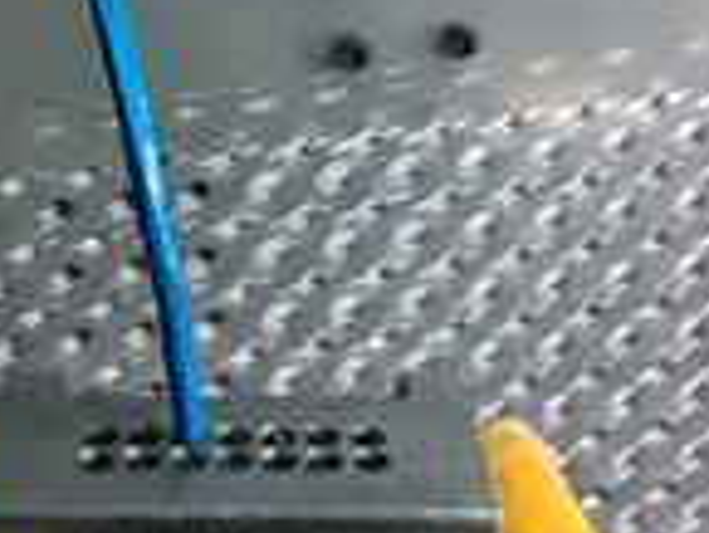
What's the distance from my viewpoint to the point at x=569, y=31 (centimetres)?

41.2 cm.

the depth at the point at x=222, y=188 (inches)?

It's 16.4 in away.

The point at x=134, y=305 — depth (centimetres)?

Its depth is about 42.4 cm.

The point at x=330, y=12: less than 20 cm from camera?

no

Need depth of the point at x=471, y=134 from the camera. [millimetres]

418 mm, roughly.

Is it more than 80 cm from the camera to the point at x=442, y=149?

no

